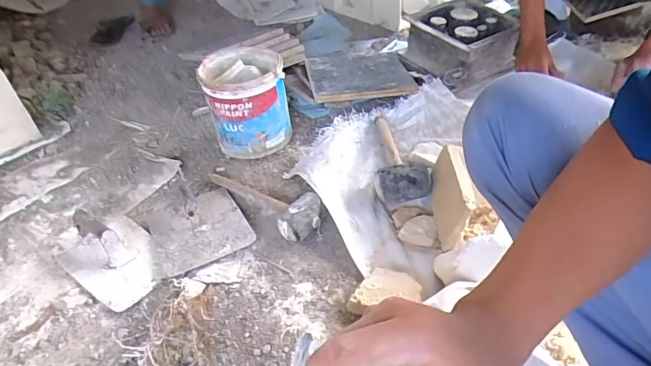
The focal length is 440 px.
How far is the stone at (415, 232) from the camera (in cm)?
78.9
